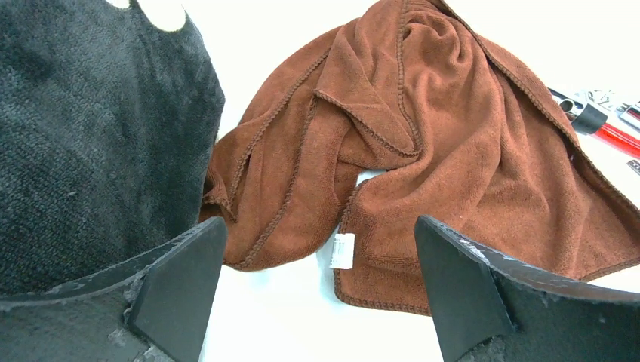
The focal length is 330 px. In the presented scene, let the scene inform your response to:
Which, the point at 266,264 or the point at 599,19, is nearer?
the point at 266,264

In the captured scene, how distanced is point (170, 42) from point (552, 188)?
11.87 inches

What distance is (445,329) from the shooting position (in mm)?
113

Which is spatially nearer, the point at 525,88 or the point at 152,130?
the point at 152,130

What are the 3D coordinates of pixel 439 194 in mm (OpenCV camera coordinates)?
(84, 9, 238)

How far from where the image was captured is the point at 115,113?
0.503 feet

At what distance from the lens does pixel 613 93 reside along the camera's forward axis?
0.315m

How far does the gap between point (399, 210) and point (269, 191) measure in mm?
98

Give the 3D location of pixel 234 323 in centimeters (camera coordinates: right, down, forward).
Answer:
(-6.0, 9.4, 21.5)

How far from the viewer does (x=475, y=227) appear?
24.7cm

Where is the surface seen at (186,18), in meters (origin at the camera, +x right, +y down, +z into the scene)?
(-0.095, -0.112, 0.221)

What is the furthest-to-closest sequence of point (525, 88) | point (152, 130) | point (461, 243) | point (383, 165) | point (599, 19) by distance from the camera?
1. point (599, 19)
2. point (525, 88)
3. point (383, 165)
4. point (152, 130)
5. point (461, 243)

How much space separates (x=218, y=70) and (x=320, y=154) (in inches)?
6.19

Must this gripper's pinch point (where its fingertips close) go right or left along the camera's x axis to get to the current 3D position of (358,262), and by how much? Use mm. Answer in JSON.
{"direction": "right", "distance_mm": 25}

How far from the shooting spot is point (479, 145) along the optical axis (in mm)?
254

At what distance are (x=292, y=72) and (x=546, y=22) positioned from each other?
0.308 metres

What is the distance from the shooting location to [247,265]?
8.93 inches

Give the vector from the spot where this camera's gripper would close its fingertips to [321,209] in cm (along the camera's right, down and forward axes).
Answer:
(0.0, 0.1, 8.4)

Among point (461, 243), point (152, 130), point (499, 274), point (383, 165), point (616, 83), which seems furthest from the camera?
point (616, 83)

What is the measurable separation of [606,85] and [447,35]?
6.91 inches

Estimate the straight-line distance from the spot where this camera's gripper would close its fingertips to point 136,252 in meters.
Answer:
0.092

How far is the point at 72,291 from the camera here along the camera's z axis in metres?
0.070

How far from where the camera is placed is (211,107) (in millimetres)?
224

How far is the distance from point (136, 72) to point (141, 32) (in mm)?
28

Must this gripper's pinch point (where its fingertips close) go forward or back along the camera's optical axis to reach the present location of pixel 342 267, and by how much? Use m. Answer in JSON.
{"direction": "forward", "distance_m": 0.076}

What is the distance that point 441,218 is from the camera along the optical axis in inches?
9.26

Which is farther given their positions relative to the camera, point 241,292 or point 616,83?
point 616,83
